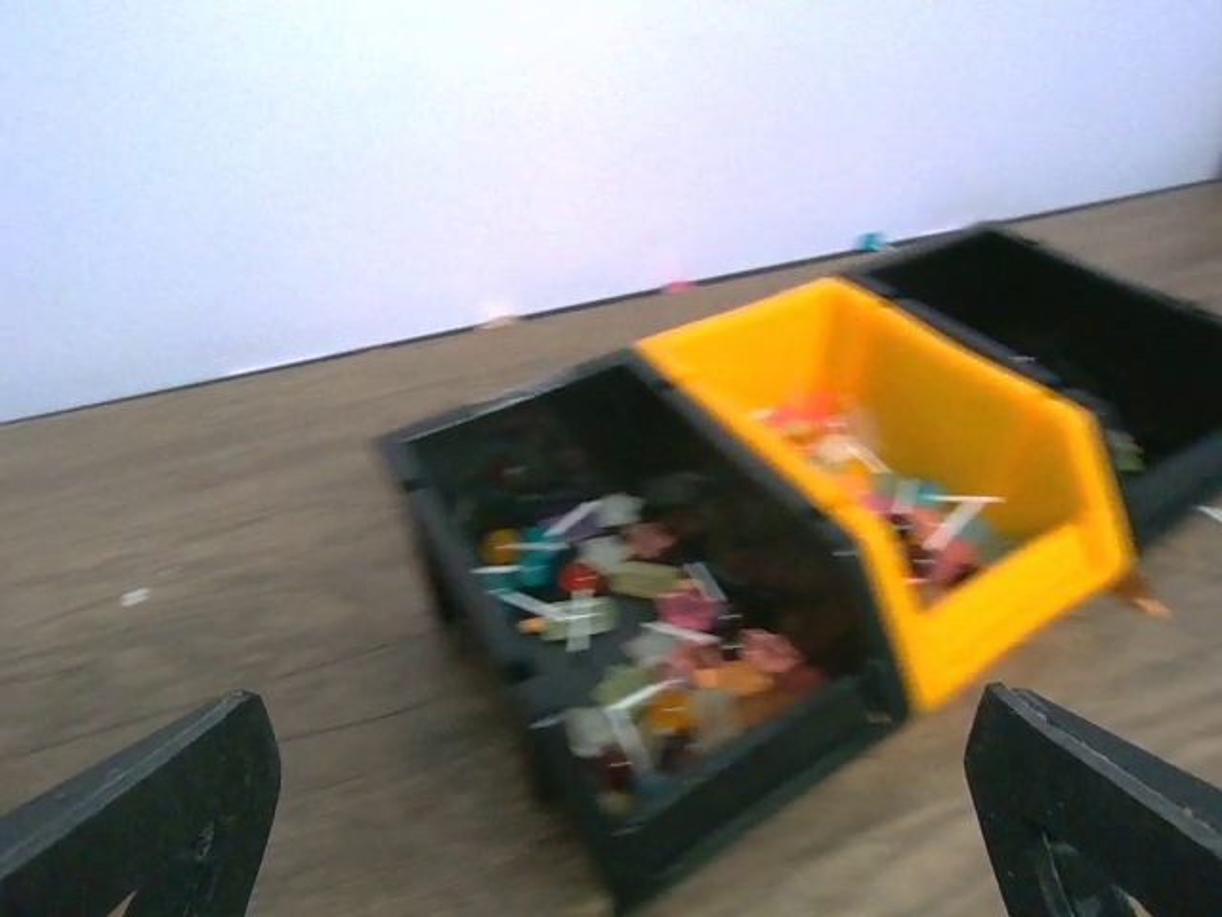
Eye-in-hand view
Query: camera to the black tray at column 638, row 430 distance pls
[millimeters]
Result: Approx. 335 millimeters.
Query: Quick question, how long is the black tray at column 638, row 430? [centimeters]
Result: Approx. 17.8 centimeters.
